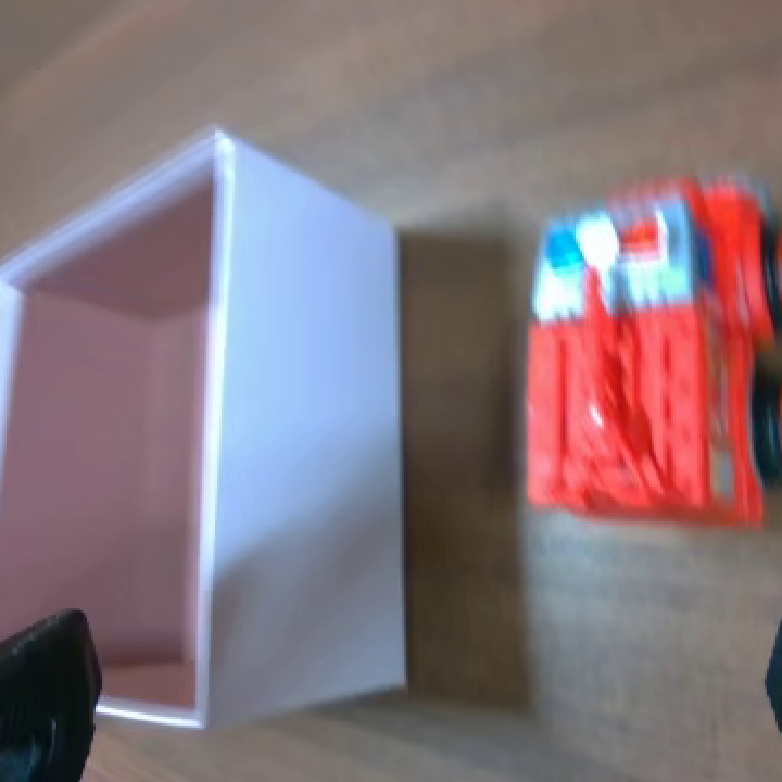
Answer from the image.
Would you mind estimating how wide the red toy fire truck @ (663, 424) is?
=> About 58 mm, judging by the image.
